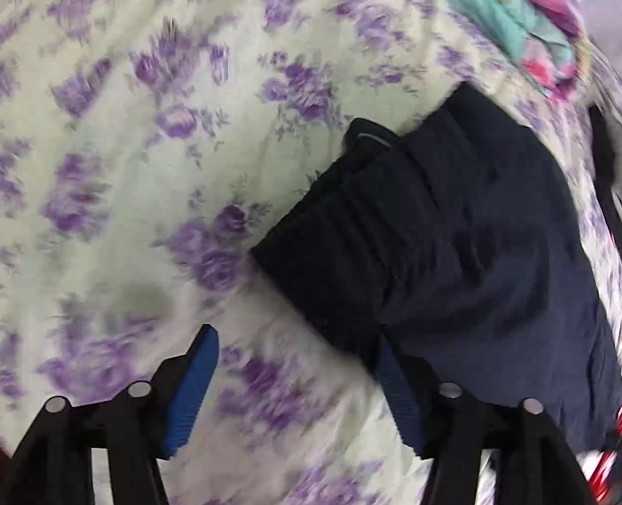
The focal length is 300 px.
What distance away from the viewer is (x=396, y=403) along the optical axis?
0.088 meters

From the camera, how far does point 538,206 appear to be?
0.617 feet

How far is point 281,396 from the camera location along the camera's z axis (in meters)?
0.147

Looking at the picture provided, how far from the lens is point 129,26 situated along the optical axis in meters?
0.130

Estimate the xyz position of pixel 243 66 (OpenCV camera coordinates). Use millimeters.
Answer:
(-37, -108, 148)

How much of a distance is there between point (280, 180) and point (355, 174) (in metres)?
0.039

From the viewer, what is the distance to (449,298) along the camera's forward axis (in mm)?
161

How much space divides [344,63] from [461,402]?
0.194 m

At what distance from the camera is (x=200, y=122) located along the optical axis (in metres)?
0.138

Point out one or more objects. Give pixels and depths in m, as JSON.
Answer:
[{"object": "floral bedspread", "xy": [99, 177], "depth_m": 0.119}]

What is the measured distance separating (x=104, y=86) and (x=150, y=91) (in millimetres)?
30

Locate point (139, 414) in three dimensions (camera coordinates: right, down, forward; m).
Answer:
(-0.044, 0.043, 0.062)

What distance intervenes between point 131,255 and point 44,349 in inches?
2.85

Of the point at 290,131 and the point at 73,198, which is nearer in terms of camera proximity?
the point at 73,198

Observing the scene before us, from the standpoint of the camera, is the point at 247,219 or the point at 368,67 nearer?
the point at 247,219

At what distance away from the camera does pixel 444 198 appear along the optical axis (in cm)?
16.1

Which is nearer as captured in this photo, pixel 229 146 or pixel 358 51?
pixel 229 146

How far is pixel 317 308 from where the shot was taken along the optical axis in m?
0.144
